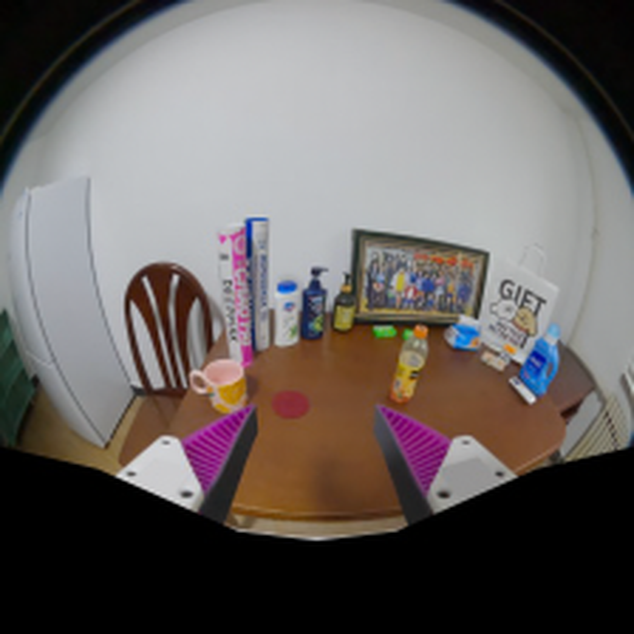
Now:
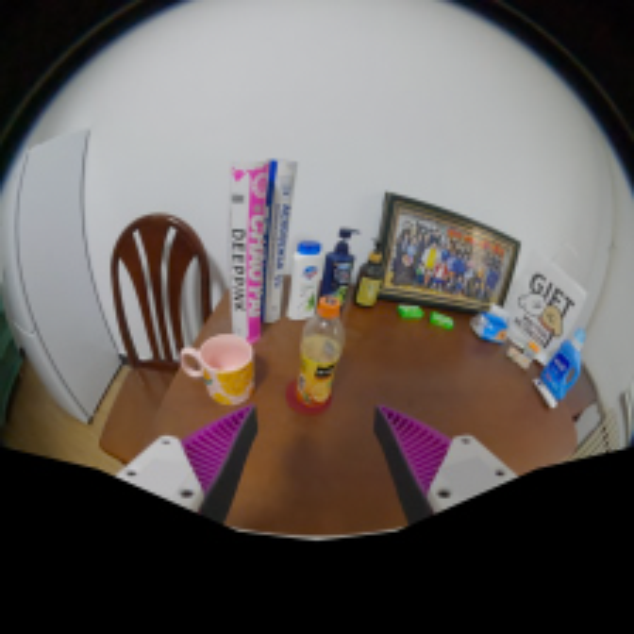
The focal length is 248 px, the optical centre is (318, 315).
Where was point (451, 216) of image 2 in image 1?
[416, 241]
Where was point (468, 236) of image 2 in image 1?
[434, 256]
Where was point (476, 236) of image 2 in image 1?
[443, 255]
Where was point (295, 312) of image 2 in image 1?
[282, 340]
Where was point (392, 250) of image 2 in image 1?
[363, 279]
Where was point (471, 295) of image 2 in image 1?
[444, 310]
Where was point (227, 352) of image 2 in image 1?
[225, 371]
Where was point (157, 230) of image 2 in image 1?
[162, 276]
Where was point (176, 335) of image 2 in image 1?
[185, 365]
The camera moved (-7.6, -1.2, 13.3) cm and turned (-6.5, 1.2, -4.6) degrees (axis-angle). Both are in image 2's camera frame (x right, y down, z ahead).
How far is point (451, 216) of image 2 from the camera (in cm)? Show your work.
Same point in image 1: (416, 241)
Lens distortion: too large to triangulate
Depth ≈ 70.3 cm
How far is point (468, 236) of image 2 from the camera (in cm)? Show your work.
Same point in image 1: (434, 256)
Lens distortion: too large to triangulate
Depth ≈ 73.9 cm
